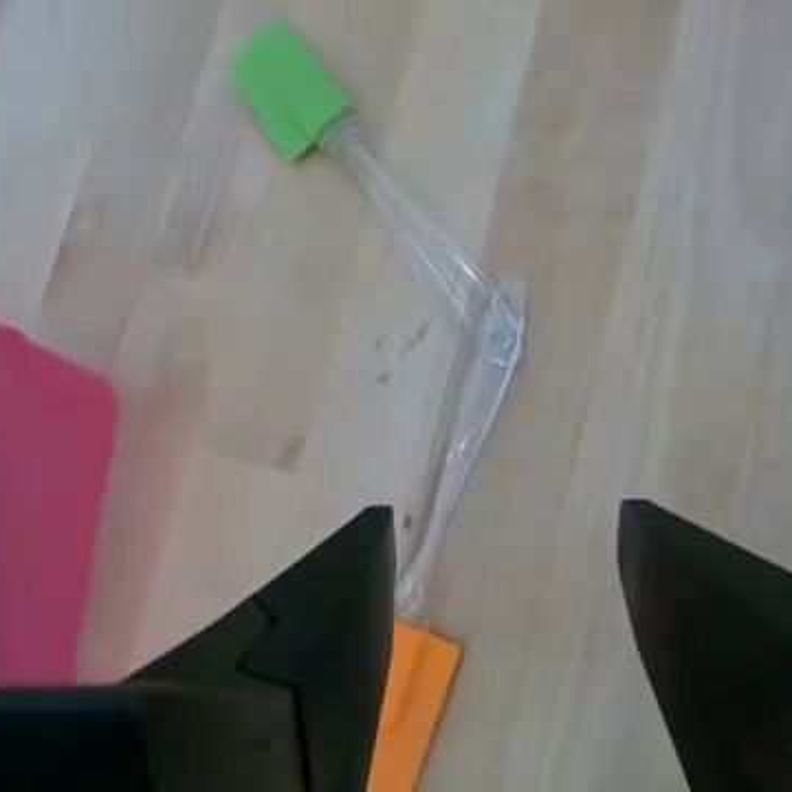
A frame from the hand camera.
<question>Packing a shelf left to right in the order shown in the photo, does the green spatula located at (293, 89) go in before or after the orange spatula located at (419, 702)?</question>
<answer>Before.</answer>
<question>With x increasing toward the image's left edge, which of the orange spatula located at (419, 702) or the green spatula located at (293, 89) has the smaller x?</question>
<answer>The orange spatula.</answer>
